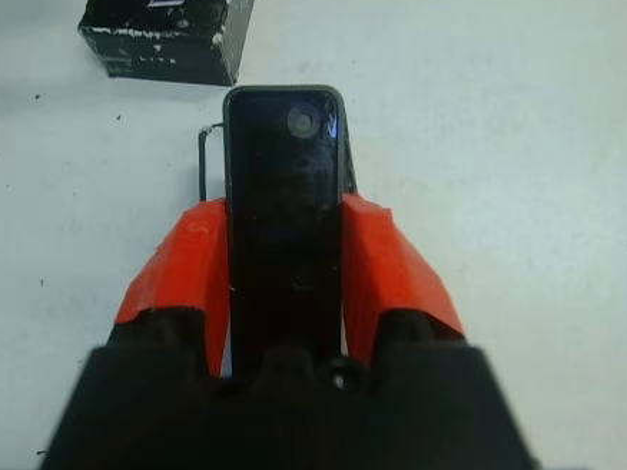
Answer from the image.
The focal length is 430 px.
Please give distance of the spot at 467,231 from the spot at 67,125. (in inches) 6 in
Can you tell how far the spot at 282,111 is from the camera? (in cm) 11 cm
